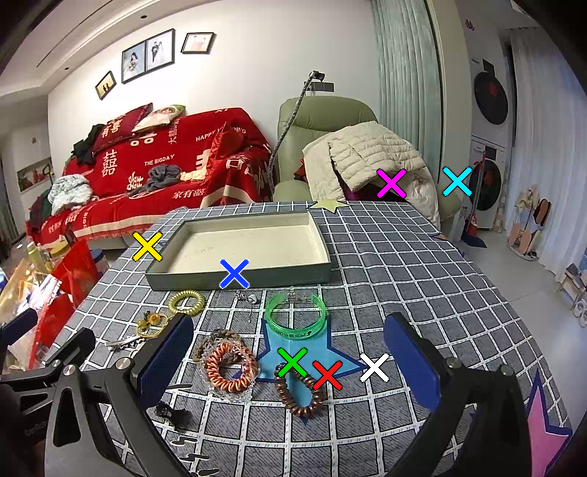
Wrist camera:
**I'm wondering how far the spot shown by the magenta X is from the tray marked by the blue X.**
74.8 cm

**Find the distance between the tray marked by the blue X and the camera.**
30.8 cm

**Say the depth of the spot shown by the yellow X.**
45.2 cm

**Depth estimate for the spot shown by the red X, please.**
20.0 cm

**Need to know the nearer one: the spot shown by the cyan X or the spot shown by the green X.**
the spot shown by the green X

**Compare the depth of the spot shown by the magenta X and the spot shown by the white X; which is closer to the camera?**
the spot shown by the white X

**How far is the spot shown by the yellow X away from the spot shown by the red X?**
46.3 cm

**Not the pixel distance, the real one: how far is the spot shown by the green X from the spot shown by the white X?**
8.7 cm

